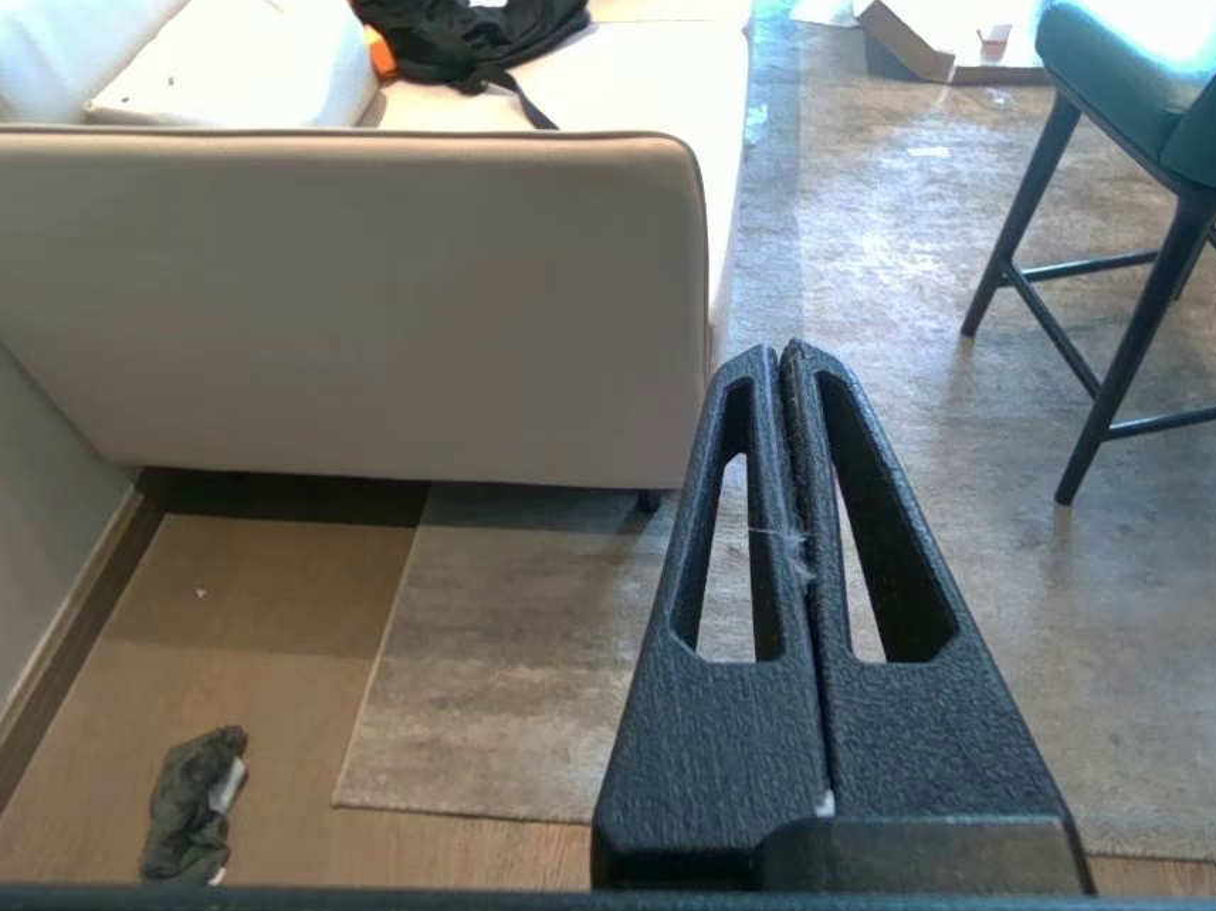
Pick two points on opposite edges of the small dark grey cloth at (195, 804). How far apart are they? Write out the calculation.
Physical size ≈ 9.8 cm
Edges: (151, 794), (230, 812)
Size in pixels = √((230 − 151)² + (812 − 794)²) = 81 px
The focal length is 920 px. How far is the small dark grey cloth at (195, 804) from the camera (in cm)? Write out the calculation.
Distance = focal length × physical size / size in pixels = 920 × 9.8 / 81 = 111.3 cm
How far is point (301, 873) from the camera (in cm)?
104.1
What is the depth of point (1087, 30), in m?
1.09
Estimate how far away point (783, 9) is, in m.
2.33
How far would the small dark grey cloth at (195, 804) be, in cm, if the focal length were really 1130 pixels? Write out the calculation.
Distance = focal length × physical size / size in pixels = 1130 × 9.8 / 81 = 136.7 cm
